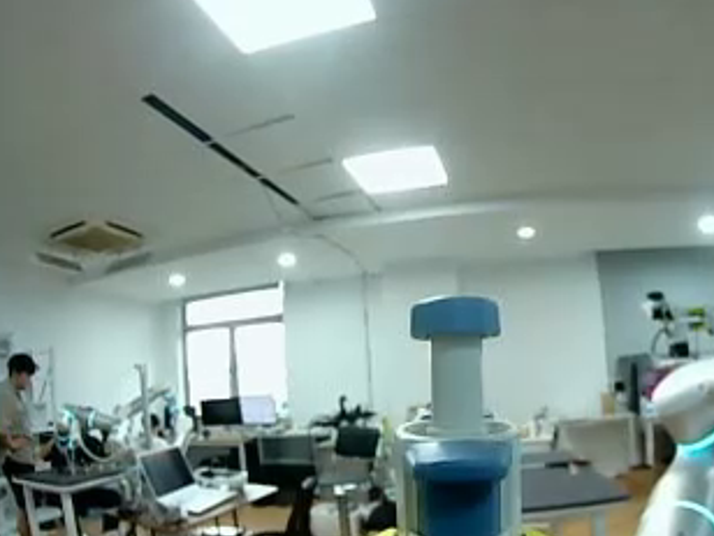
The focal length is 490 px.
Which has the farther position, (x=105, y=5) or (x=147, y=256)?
(x=147, y=256)

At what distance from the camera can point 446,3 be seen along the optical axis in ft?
5.798

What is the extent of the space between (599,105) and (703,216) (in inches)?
91.49

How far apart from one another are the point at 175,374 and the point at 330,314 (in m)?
2.270

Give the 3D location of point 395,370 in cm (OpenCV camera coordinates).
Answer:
(40.9, 110.7, 527.0)

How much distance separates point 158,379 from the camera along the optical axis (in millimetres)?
6039

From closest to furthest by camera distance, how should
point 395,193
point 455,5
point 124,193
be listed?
point 455,5
point 124,193
point 395,193

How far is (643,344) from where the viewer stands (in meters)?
4.607

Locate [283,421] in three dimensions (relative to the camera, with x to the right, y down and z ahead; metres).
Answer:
(-0.889, 1.738, 5.514)

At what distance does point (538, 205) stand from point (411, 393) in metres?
2.492

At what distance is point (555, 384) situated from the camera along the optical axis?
15.597 ft

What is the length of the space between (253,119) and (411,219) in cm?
184.5

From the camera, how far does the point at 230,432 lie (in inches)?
222.10

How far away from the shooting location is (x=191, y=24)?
1.765 metres

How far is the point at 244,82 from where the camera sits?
2.228 m

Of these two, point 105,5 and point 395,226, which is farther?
point 395,226

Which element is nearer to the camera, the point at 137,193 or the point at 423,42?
the point at 423,42

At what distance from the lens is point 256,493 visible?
2.292 metres

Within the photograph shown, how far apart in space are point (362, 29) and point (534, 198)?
7.657ft

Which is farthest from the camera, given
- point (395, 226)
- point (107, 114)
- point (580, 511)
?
point (395, 226)

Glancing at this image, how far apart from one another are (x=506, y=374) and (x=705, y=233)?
267.3 centimetres

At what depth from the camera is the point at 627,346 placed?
465.5 centimetres

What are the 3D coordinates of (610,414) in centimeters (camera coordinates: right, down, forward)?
(257.5, 145.9, 439.1)
